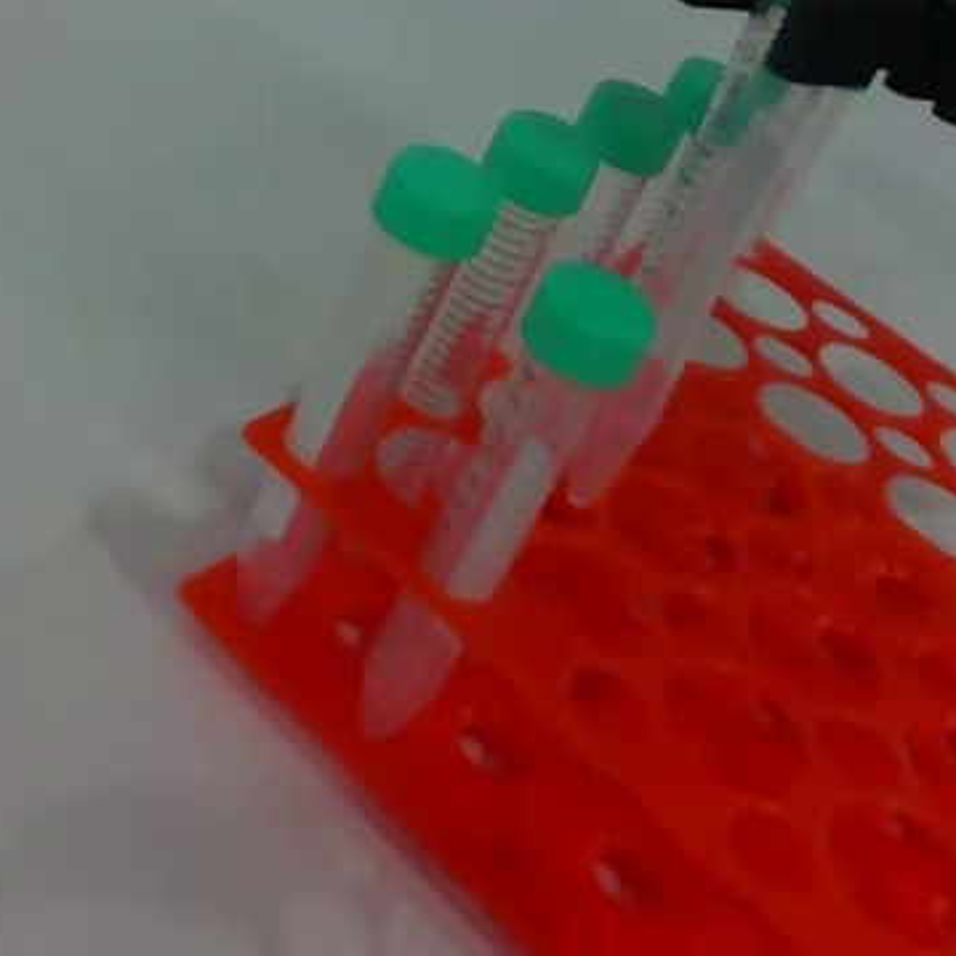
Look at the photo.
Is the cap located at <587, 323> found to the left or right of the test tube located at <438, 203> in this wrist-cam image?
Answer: Right.
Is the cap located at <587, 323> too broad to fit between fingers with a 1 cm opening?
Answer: Yes.
